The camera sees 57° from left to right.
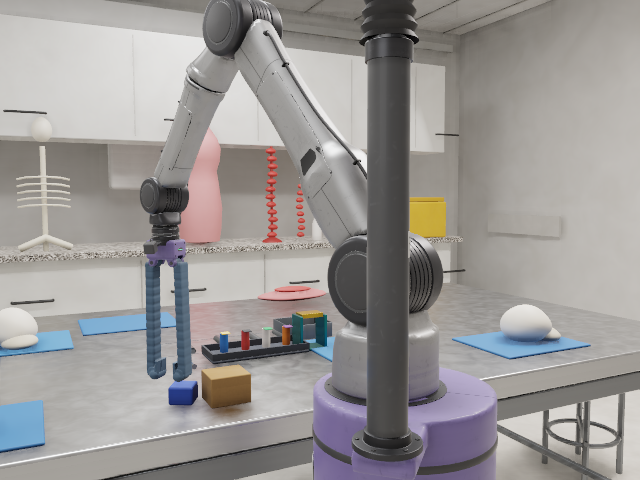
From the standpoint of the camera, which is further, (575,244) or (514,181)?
(514,181)

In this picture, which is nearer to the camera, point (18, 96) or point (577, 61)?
point (18, 96)

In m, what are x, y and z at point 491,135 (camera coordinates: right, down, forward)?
(1.935, -1.179, 6.613)

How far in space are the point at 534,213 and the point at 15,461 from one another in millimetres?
5750

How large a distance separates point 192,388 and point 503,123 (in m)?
5.777

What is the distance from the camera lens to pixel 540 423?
3.488 meters

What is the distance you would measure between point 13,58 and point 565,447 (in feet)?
14.175

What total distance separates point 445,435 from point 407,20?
541 mm

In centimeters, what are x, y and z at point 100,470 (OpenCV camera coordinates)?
(-44.1, 46.3, 117.8)

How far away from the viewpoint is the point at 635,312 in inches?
200.69

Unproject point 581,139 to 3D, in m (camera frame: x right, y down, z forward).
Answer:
(2.470, -0.949, 5.535)

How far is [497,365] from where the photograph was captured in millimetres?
1736

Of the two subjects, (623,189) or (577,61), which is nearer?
(623,189)

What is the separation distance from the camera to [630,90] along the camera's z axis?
506.7cm

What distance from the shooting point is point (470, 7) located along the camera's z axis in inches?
236.62

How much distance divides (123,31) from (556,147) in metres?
4.117

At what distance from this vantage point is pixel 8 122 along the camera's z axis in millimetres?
4122

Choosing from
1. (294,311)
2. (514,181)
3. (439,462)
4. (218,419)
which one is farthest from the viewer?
(514,181)

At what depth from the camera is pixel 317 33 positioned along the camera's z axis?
20.199 ft

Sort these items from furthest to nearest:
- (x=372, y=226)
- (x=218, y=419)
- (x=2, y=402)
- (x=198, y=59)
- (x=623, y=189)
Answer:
(x=623, y=189) > (x=2, y=402) > (x=218, y=419) > (x=198, y=59) > (x=372, y=226)

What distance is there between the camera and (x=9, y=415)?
1.328 meters

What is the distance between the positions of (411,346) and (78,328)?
174.7 centimetres

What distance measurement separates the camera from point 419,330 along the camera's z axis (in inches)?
34.99
